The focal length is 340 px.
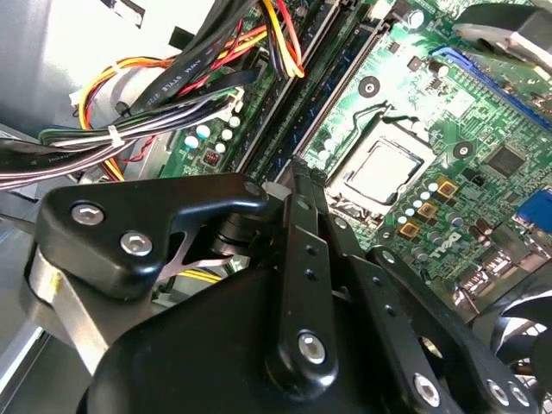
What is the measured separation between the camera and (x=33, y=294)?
8.0 centimetres

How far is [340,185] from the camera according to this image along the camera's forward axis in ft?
0.708

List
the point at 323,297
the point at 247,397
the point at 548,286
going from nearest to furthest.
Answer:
1. the point at 247,397
2. the point at 323,297
3. the point at 548,286

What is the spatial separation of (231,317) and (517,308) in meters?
0.208

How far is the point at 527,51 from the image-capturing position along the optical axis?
0.117 meters

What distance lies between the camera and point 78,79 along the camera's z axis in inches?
7.93

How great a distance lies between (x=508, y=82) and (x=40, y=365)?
0.296 metres

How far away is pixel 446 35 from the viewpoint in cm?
17.4

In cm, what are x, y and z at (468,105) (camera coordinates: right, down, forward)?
(11.1, -5.7, 19.4)

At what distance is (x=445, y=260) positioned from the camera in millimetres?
259

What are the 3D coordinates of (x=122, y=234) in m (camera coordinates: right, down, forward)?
(-0.033, 0.006, 0.074)

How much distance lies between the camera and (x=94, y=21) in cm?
18.6

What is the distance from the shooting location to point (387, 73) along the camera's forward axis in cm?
18.4

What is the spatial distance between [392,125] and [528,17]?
8.6 centimetres

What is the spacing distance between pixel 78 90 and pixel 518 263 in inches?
11.78

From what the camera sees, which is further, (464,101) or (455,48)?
(464,101)

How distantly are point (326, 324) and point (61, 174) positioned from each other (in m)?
0.124

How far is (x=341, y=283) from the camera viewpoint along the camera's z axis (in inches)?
3.86

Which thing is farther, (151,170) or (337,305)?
(151,170)

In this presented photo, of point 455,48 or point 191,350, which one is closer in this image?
point 191,350

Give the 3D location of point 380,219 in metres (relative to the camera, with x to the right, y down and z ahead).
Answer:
(0.072, 0.010, 0.231)

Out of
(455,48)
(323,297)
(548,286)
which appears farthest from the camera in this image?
(548,286)

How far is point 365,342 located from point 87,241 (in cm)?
6.4
